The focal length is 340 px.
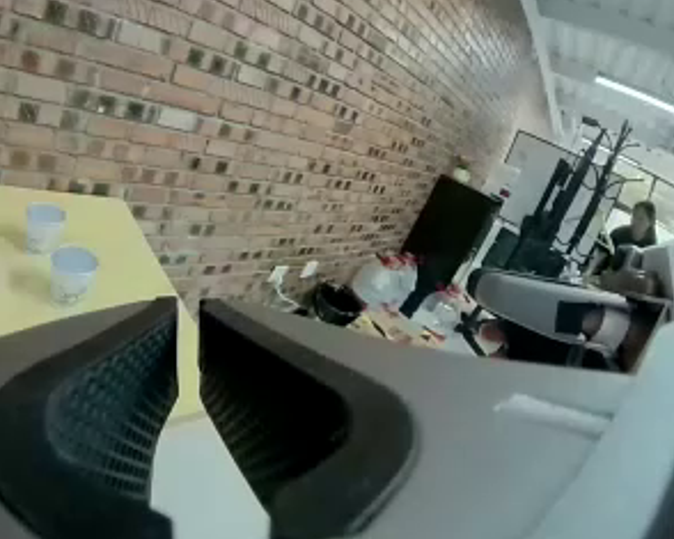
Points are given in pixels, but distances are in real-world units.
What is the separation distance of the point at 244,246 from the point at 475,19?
1803mm

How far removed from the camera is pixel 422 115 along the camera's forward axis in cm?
182.4

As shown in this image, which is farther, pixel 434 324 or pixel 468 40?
pixel 434 324

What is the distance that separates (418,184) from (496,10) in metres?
1.233

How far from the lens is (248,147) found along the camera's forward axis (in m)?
1.037

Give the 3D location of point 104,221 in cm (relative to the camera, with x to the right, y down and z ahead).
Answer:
(-52.2, -8.1, 68.0)

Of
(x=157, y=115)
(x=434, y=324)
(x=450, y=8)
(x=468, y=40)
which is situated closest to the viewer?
(x=157, y=115)

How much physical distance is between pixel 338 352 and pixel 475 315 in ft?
9.474

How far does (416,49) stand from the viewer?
1.437 meters

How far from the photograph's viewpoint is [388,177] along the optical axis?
1.916 m

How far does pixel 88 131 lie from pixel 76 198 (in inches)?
7.06

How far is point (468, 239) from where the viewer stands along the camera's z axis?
2504 mm

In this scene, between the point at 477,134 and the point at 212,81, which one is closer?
the point at 212,81

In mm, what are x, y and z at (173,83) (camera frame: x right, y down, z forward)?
(-382, -448, 701)

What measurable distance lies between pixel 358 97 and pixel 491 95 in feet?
5.835

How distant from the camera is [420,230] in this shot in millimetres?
2637

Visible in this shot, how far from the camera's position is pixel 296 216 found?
148.6 centimetres

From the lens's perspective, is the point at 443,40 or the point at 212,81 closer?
the point at 212,81

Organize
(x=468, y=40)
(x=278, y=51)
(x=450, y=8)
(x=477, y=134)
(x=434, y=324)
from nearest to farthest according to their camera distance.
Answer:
(x=278, y=51) < (x=450, y=8) < (x=468, y=40) < (x=434, y=324) < (x=477, y=134)

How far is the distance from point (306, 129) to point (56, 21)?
90.2 cm

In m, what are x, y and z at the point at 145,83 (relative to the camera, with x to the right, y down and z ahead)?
(-0.431, -0.425, 0.645)

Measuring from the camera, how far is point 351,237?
6.580ft

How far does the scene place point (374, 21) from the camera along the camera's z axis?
1126 mm
